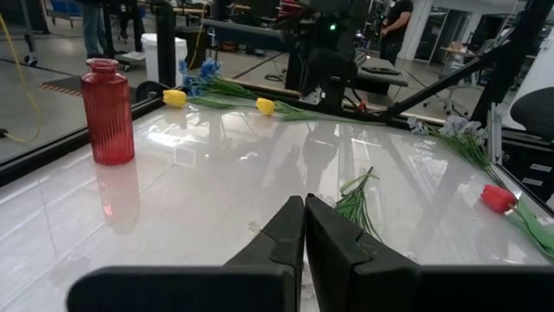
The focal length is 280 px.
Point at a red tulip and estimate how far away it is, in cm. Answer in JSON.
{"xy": [499, 198], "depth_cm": 42.1}
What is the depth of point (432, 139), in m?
0.670
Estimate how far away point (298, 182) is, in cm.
41.9
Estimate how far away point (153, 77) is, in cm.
308.8
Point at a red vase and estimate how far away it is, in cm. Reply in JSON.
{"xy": [105, 85], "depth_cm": 34.0}
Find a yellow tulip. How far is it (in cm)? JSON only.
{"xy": [174, 95], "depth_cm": 59.5}
